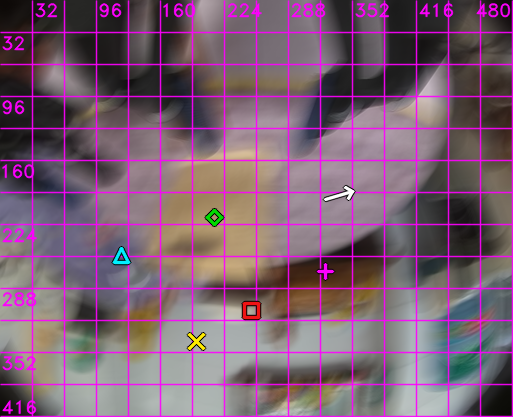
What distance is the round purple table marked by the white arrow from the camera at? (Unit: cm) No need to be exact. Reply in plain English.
Approximately 32 centimeters.
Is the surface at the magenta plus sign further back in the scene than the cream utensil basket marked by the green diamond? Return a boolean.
True
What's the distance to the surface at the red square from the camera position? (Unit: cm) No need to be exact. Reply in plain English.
The depth is 66 centimeters.
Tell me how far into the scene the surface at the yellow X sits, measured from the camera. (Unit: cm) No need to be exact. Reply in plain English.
I'd estimate 97 centimeters.
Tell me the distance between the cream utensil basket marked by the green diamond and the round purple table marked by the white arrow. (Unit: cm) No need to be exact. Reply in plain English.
About 25 centimeters, straight-line.
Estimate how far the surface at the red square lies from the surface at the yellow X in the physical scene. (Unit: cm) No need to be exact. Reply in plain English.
It comes to 67 centimeters.
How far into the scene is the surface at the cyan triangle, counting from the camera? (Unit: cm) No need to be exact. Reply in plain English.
It's 78 centimeters away.
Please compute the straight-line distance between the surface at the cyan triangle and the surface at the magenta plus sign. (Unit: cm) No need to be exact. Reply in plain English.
Best guess: 94 centimeters.
